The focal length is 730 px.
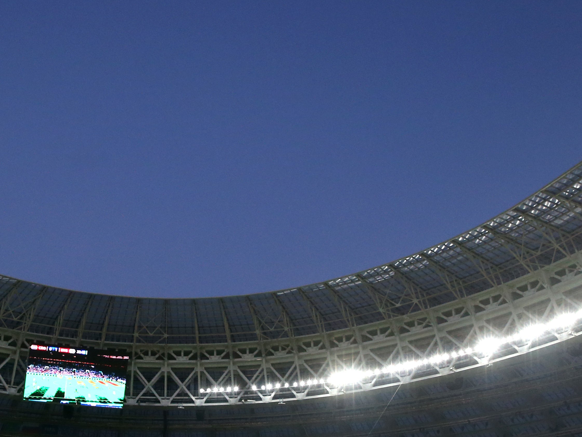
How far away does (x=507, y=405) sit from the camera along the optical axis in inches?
2205

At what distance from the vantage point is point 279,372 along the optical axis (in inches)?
1931

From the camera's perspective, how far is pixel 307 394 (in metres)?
45.9

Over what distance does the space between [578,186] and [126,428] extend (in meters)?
41.2

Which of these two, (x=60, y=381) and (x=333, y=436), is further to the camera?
(x=333, y=436)

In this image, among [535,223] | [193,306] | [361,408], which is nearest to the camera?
[535,223]

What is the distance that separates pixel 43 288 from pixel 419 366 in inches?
911

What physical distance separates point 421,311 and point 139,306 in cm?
1806

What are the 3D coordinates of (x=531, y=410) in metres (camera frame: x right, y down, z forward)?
(17.89, 14.53, 55.93)

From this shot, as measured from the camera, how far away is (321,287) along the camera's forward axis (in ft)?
147

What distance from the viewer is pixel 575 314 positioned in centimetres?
3770

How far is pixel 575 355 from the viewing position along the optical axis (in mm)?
41809

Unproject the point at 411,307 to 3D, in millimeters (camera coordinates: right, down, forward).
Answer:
(7318, 5566, 45968)

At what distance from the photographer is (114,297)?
46879mm

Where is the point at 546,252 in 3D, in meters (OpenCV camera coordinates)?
(13.43, 1.96, 40.69)

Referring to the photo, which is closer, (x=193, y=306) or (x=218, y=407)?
(x=193, y=306)

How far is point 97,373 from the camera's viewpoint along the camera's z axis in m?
44.1

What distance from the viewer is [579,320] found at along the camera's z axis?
1484 inches

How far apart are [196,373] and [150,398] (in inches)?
207

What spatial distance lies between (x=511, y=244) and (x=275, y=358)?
1590 centimetres

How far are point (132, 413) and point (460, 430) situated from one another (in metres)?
26.9

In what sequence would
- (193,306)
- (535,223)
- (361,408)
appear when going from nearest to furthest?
(535,223) → (193,306) → (361,408)

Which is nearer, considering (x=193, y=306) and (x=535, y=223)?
(x=535, y=223)
